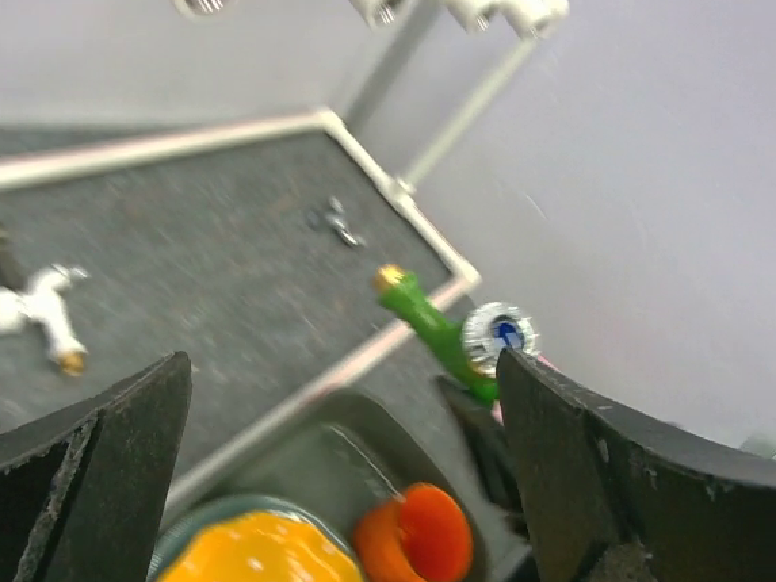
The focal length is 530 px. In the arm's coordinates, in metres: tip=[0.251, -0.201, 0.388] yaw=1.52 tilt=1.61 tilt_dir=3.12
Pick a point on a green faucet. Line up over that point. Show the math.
Green faucet: pixel (467, 344)
Going straight down, the gripper lands: below the image
Gap right in the image ≈ 0.092 m
Gap up in the image ≈ 0.072 m
Image right, in the arm's axes = (cos(yaw), sin(yaw)) = (cos(1.52), sin(1.52)) = (0.051, 0.999)
Image up, in the arm's axes = (-sin(yaw), cos(yaw)) = (-0.999, 0.051)
Move = gap right × image right + gap up × image up = 0.092 × (0.051, 0.999) + 0.072 × (-0.999, 0.051) = (-0.067, 0.096) m
New position = tip + move = (0.251, -0.201) + (-0.067, 0.096) = (0.184, -0.105) m
Distance to move = √((-0.067)² + 0.096²) = 0.117 m
Already lined up (within 0.02 m)? 0.117 ≥ 0.02, so no
